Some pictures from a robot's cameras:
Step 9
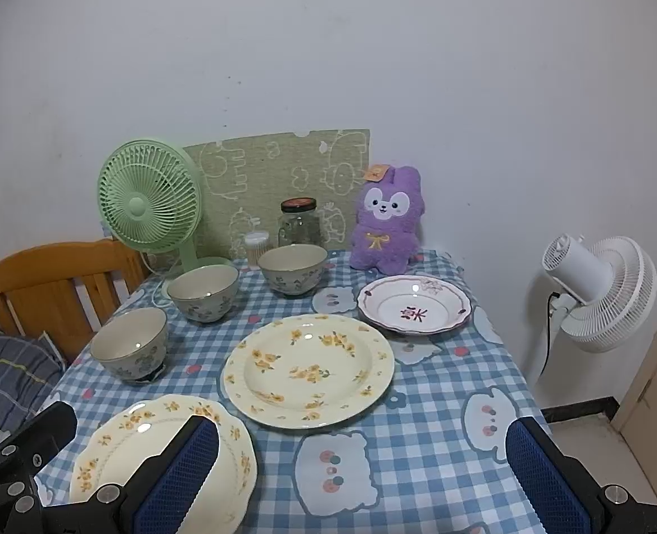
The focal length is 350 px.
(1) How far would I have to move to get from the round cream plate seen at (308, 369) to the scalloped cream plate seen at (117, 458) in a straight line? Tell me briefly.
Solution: Roughly 10.4in in a straight line.
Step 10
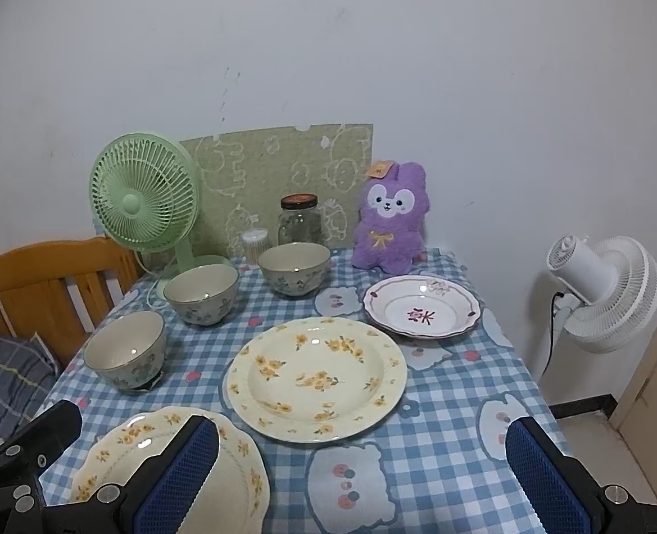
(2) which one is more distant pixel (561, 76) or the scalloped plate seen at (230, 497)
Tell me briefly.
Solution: Pixel (561, 76) sits farther back.
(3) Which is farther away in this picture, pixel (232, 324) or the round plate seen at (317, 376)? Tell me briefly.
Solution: Pixel (232, 324), I'd say.
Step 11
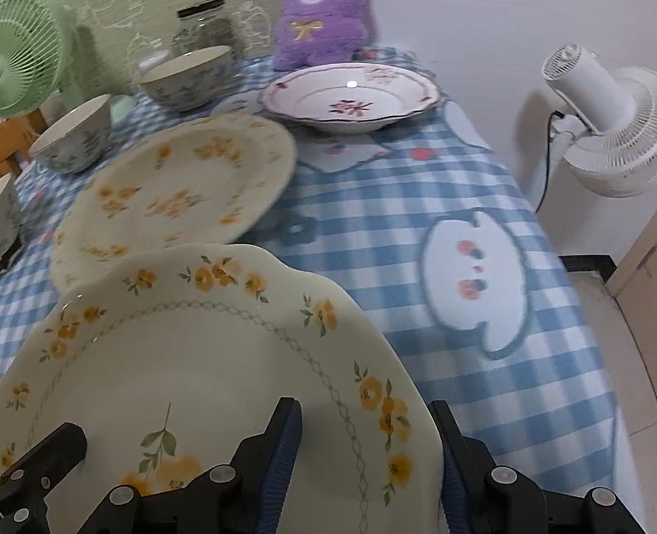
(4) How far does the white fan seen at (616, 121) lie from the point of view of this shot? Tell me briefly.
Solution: I'd estimate 15.0in.
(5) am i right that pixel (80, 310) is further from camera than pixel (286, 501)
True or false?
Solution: true
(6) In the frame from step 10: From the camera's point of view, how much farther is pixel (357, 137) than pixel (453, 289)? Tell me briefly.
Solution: It's 5.3in deeper.
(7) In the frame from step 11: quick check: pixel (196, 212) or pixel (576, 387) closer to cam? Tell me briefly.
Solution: Pretty sure it's pixel (576, 387).
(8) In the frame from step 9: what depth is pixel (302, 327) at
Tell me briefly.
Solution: That's 18.7in.
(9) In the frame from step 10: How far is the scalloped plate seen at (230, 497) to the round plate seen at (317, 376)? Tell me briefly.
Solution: Somewhere around 7.3in.
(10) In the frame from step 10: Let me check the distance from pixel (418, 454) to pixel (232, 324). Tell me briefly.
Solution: Around 13.8in, point to point.
